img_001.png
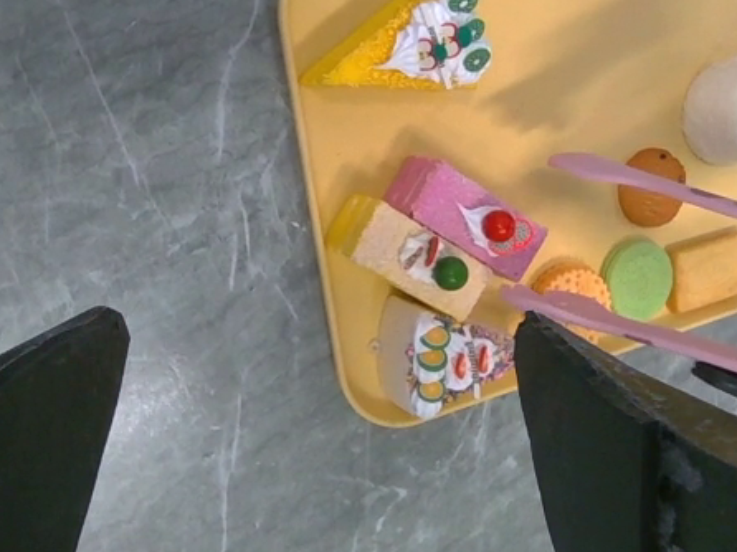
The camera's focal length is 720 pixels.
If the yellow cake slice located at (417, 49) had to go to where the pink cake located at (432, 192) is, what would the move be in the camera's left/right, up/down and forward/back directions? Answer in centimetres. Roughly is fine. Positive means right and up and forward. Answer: 1, -5, 2
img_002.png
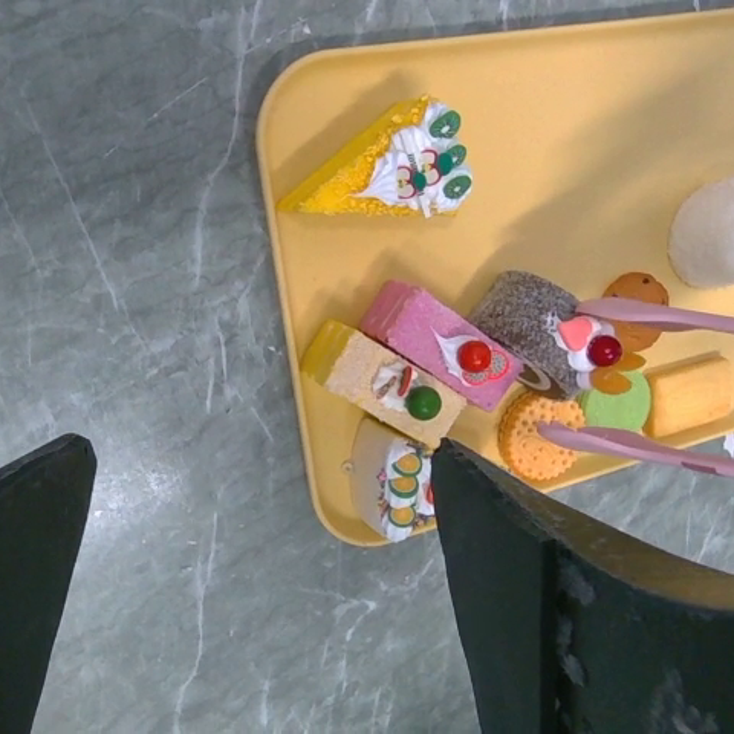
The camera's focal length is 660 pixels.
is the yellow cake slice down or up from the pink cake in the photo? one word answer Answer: up
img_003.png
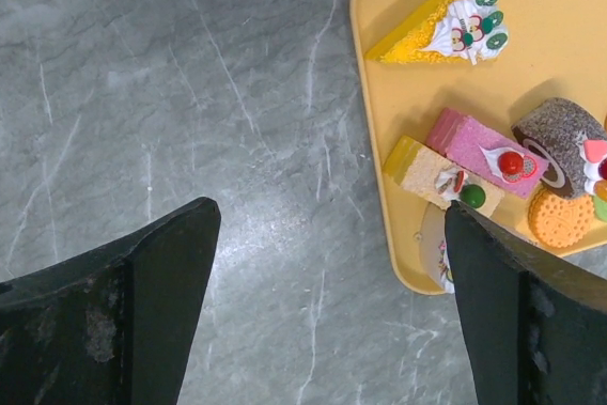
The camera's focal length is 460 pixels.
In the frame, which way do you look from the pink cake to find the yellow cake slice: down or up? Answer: up
